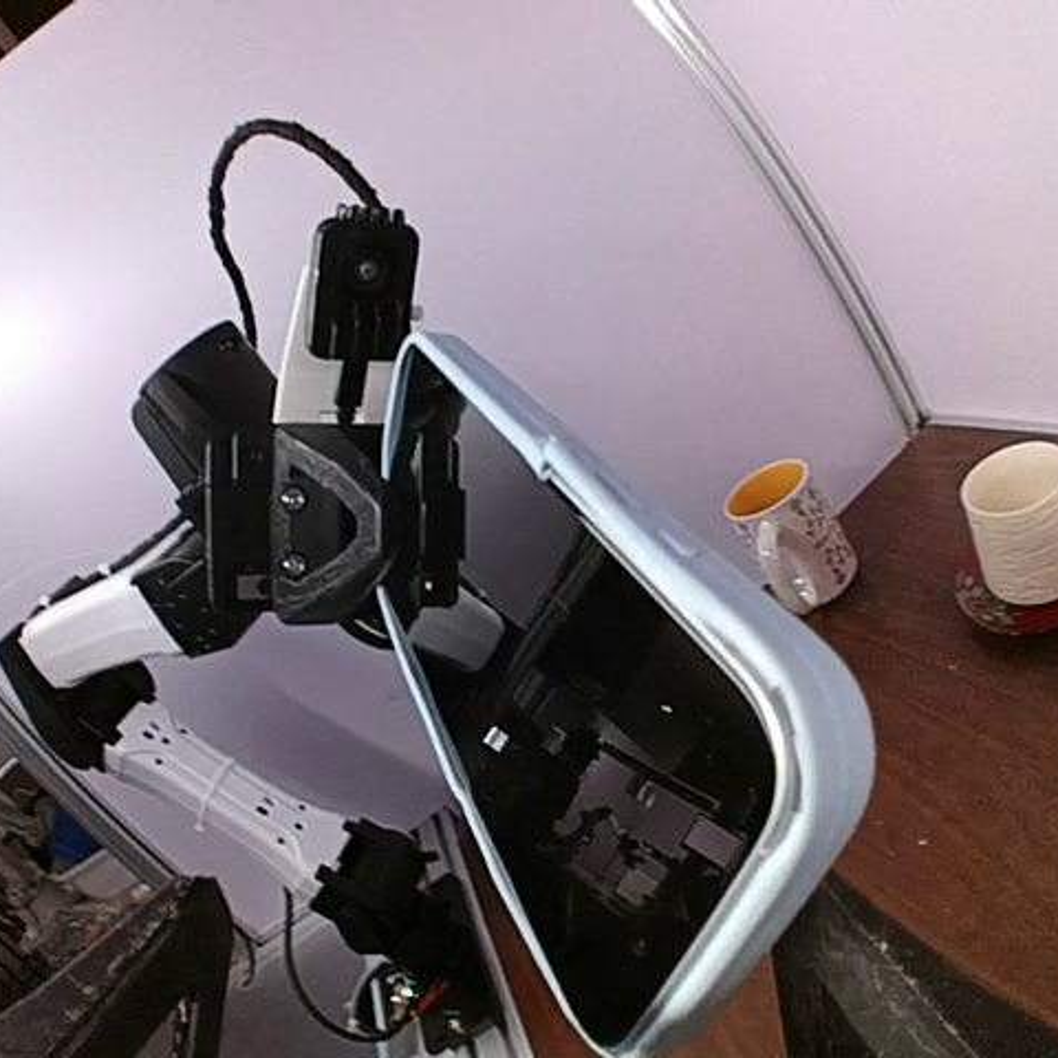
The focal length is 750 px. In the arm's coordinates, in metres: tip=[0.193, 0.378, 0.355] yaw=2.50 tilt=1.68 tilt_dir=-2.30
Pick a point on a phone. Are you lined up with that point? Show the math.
Phone: at (657, 748)
Spot straight below the gripper: (569, 982)
Error right in the picture ~ 0.031 m
Error up in the picture ~ 0.003 m
Picture right, in the arm's axes = (cos(yaw), sin(yaw)) = (cos(2.50), sin(2.50)) = (-0.801, 0.598)
Picture up, in the arm's axes = (-sin(yaw), cos(yaw)) = (-0.598, -0.801)
Move = error right * picture right + error up * picture up = 0.031 * (-0.801, 0.598) + 0.003 * (-0.598, -0.801) = (-0.027, 0.016) m
Target = tip + move = (0.193, 0.378) + (-0.027, 0.016) = (0.166, 0.394) m
Length of the move = sqrt((-0.027)**2 + 0.016**2) = 0.031 m
Lined up (within 0.02 m)? 0.031 >= 0.02, so no
